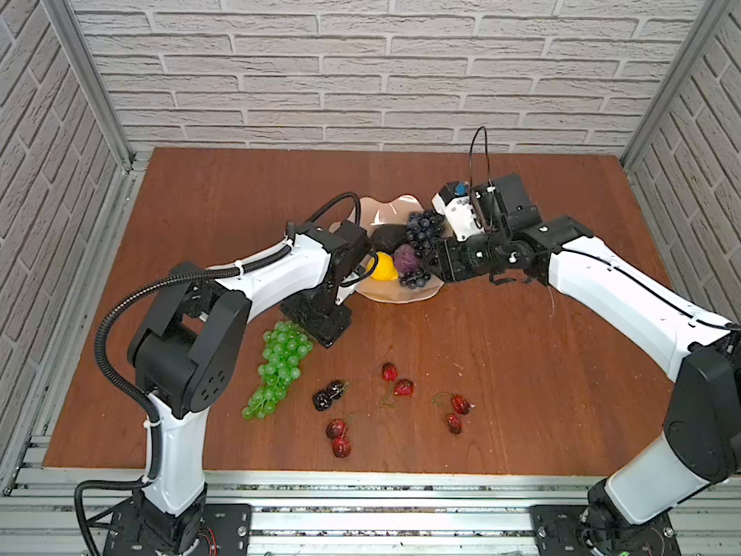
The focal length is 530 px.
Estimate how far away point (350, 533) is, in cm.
77.0
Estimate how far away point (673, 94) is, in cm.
111.0
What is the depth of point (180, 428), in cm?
55.2
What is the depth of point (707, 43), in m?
1.012
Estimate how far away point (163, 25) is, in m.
1.025
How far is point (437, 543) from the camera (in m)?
0.753
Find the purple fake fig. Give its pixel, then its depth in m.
(405, 257), 1.001 m
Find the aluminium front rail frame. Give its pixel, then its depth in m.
(316, 542), 0.748 m
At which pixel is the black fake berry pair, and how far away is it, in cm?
(322, 399), 86.0 cm
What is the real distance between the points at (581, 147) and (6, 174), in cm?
118.4
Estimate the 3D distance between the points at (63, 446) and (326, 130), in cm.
79.1
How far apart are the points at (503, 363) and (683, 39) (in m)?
0.734
